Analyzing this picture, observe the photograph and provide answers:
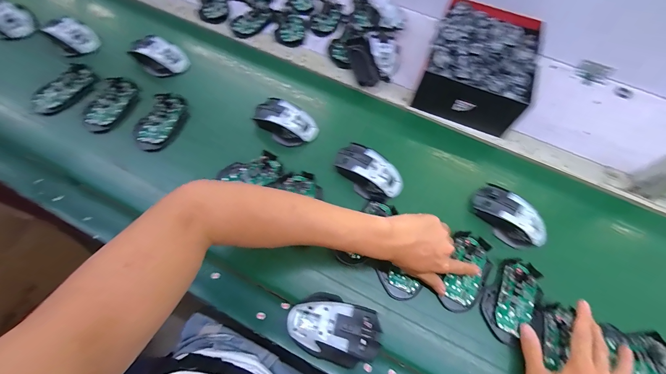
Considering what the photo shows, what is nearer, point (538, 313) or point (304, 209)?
point (304, 209)

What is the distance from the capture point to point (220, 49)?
0.62 m

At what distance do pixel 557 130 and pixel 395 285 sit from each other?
0.47 metres

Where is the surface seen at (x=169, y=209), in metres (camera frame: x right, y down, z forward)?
(-0.161, 0.022, 0.285)

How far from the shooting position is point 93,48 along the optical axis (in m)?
0.59

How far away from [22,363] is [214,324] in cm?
35.2

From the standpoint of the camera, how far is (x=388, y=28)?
0.62m

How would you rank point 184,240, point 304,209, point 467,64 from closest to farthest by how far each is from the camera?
point 184,240
point 304,209
point 467,64

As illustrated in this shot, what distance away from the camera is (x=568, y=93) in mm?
608

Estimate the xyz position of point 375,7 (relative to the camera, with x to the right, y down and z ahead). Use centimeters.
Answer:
(9.3, -39.6, 63.8)

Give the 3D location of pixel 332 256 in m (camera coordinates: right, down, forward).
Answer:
(-0.001, 0.106, 0.440)

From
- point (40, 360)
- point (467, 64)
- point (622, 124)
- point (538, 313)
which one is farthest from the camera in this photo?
point (622, 124)

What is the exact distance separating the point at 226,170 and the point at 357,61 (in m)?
0.34

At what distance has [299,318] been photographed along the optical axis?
0.38 meters

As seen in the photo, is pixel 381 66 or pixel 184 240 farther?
pixel 381 66

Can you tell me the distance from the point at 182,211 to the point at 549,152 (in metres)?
0.60

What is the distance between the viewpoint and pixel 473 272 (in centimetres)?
41.9

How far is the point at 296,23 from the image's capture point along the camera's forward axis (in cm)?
64.0

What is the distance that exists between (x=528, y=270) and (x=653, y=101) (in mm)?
494

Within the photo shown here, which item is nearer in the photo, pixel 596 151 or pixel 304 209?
pixel 304 209

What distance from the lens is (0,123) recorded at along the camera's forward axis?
52.3cm

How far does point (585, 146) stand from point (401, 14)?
0.46 metres

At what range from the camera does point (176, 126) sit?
51.9 centimetres
